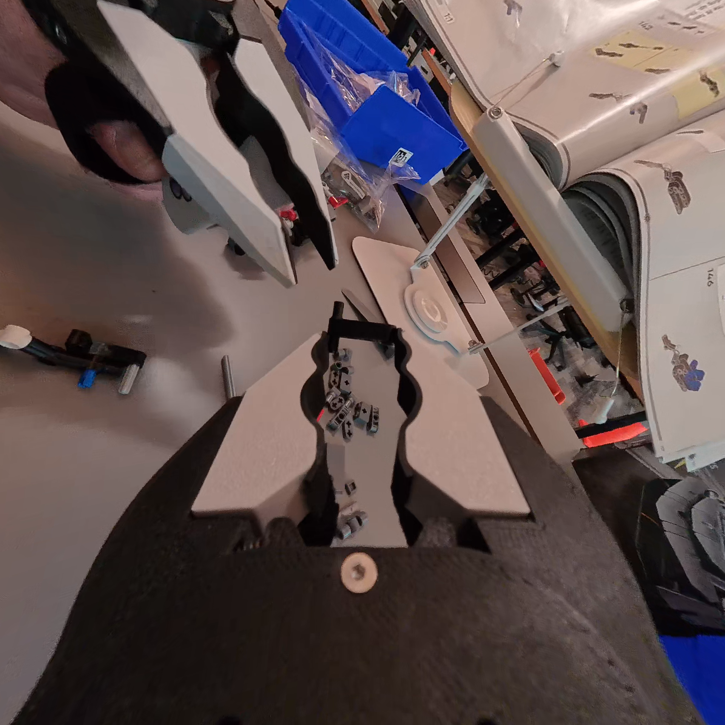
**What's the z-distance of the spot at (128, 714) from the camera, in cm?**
3.7 cm

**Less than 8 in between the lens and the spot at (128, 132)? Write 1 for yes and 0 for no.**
1

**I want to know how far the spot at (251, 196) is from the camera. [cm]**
12.2 cm

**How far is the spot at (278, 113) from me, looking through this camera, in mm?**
141 mm

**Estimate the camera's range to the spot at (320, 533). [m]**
0.192 m

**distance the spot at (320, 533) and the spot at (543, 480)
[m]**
0.163 m

